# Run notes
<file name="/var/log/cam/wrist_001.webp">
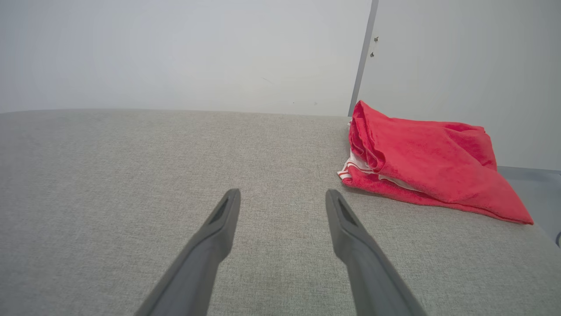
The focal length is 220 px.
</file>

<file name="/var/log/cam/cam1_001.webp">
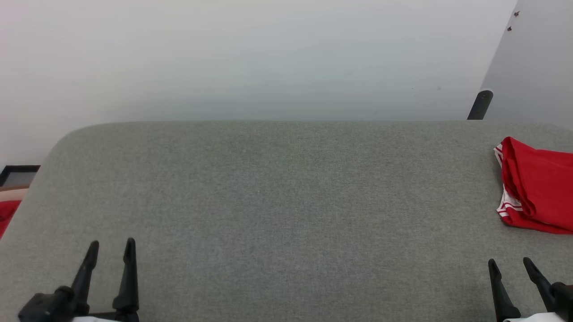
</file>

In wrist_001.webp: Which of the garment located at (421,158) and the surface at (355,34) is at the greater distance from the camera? the surface at (355,34)
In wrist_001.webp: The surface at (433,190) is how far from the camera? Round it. ~23 centimetres
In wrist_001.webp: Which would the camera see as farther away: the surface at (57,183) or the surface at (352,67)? the surface at (352,67)
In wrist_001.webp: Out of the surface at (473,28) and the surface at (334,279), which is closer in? the surface at (334,279)
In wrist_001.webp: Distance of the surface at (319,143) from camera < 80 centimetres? yes
